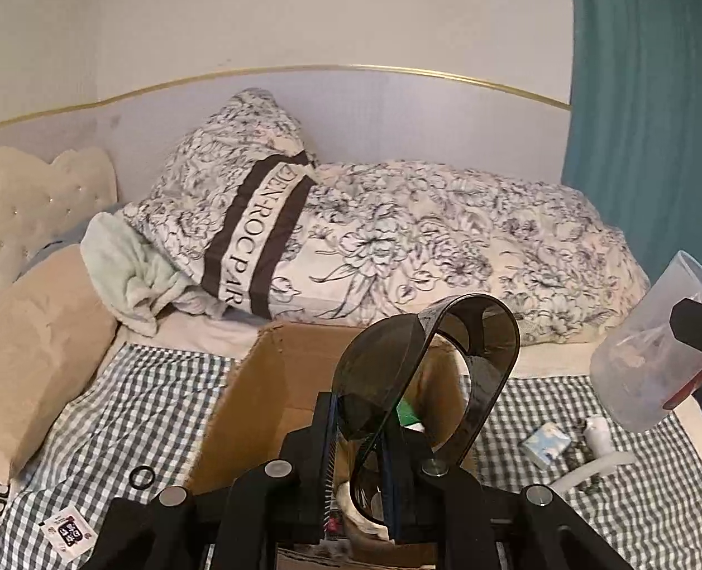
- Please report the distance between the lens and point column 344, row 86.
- 1.107 meters
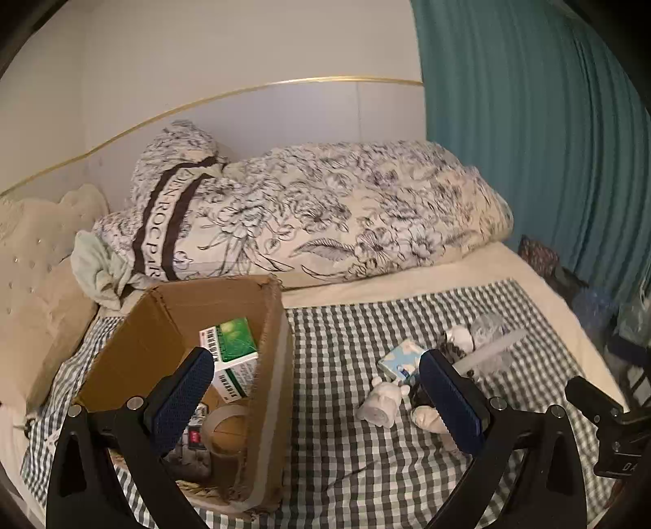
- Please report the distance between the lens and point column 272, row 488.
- 0.169 meters
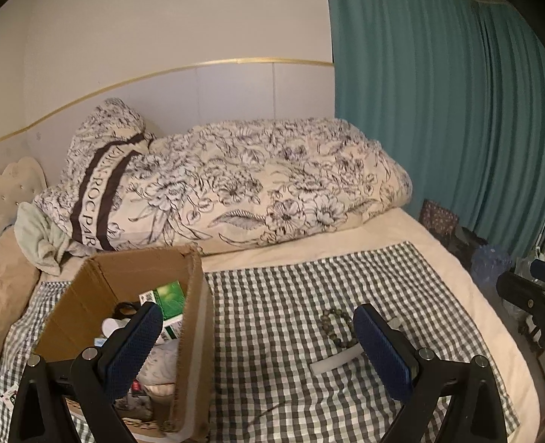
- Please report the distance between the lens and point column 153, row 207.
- 0.496 meters
